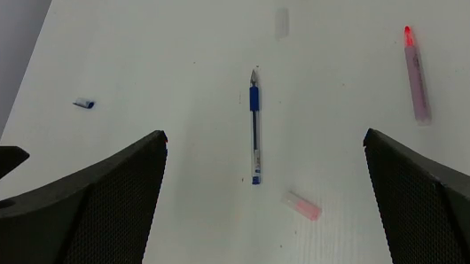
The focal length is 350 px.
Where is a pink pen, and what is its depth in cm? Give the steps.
Location: (411, 52)
Edges: (407, 25), (424, 124)
Span in pixels = sqrt((424 - 407)**2 + (124 - 25)**2) = 100 px
True span ~ 10.3 cm
Distance = focal length * true span / span in pixels = 350 * 10.3 / 100 = 36.1 cm
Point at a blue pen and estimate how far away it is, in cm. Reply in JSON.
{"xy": [254, 92], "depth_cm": 41.1}
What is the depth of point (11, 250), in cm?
6.1
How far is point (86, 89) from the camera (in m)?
0.574
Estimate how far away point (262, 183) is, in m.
0.374
